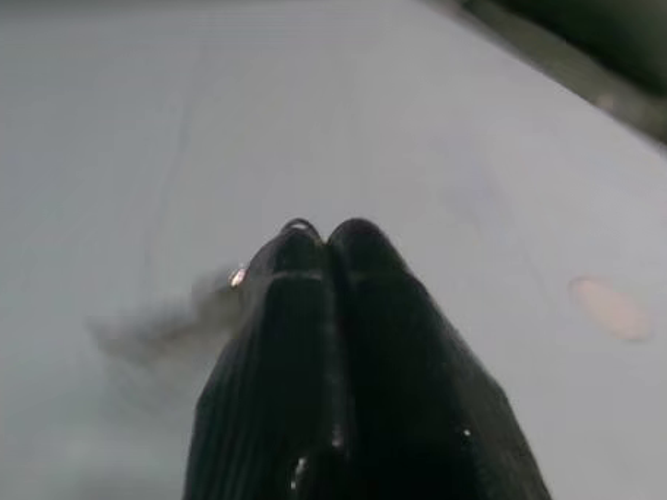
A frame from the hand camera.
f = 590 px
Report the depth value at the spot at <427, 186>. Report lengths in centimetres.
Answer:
The depth is 42 centimeters.
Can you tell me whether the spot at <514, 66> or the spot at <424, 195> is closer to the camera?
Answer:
The spot at <424, 195>, I think.
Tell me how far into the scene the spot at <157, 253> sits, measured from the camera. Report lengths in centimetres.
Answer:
Roughly 23 centimeters.
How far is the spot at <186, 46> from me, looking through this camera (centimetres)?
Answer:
35 centimeters or so.
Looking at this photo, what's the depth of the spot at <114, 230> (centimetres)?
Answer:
Roughly 23 centimeters.
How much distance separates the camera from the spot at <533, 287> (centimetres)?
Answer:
I'd say 40 centimeters.
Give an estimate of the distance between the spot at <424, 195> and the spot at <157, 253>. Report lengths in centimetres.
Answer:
22 centimeters
